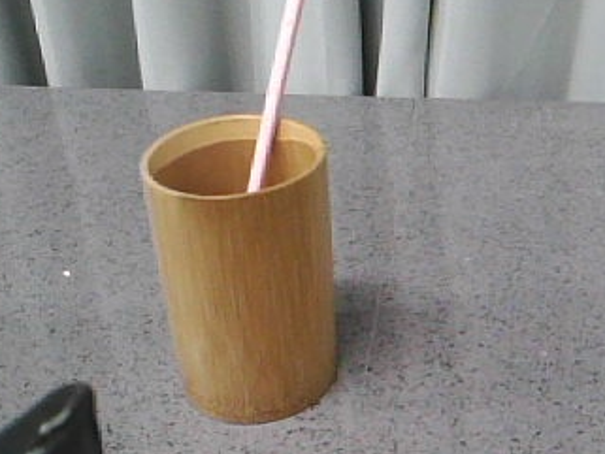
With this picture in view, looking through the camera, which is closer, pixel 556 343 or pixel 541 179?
pixel 556 343

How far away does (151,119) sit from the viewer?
74.9cm

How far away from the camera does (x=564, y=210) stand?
0.600 meters

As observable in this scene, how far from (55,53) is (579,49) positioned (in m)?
0.444

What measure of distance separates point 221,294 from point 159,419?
90 millimetres

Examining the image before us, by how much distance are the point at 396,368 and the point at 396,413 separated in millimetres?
33

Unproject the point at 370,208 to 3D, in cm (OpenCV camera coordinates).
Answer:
(4.5, -1.3, 61.9)

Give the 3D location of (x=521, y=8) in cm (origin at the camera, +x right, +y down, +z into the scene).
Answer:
(17.4, -17.4, 72.2)

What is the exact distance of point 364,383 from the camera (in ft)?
1.556

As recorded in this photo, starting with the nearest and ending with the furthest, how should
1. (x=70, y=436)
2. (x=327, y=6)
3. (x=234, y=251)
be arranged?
(x=70, y=436) → (x=234, y=251) → (x=327, y=6)

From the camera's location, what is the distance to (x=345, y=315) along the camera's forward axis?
52.2 cm

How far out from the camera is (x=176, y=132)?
1.444ft

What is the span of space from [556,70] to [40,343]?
1.551 ft

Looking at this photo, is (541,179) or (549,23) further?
(549,23)

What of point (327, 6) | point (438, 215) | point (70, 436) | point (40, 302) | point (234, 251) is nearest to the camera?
point (70, 436)

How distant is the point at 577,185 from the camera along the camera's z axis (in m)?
0.627

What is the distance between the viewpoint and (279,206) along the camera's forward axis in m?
0.393

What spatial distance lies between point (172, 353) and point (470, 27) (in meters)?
0.371

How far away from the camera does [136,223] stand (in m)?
0.620

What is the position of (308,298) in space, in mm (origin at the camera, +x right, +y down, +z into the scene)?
(3, 33, 428)

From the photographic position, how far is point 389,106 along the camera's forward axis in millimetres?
750

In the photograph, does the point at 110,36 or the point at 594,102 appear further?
the point at 110,36
